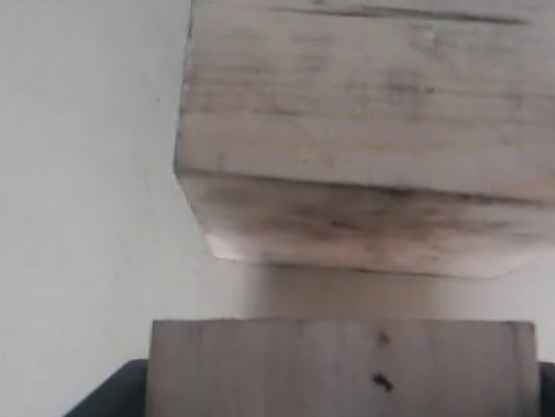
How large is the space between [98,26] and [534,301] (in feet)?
0.490

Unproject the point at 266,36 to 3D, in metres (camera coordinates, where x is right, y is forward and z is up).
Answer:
(-0.002, 0.122, 0.030)

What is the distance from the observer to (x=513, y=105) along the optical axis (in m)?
0.118

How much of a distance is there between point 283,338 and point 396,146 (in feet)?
0.124

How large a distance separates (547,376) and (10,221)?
150mm

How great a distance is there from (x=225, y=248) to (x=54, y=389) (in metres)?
0.057

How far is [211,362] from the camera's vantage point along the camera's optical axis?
103 millimetres

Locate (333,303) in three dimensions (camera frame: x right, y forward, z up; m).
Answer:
(0.015, 0.189, -0.026)

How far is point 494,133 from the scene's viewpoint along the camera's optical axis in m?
0.117

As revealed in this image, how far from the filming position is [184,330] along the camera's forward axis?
10.5 cm

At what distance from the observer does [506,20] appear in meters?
0.123

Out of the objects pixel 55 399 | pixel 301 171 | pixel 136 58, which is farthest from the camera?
pixel 136 58

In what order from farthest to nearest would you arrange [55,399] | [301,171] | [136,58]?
[136,58]
[55,399]
[301,171]

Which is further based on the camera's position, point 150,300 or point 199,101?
point 150,300

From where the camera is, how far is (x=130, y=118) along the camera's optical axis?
8.08 inches

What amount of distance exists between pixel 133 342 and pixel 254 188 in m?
0.084

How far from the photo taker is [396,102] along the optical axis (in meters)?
0.118

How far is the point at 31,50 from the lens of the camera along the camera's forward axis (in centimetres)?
21.2

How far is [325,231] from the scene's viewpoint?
5.84 inches

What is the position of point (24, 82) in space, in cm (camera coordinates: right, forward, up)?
(-7.2, 20.9, 3.6)

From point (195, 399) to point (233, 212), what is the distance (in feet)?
0.153

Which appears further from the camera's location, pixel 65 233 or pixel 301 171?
pixel 65 233

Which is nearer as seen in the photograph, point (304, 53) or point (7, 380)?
point (304, 53)
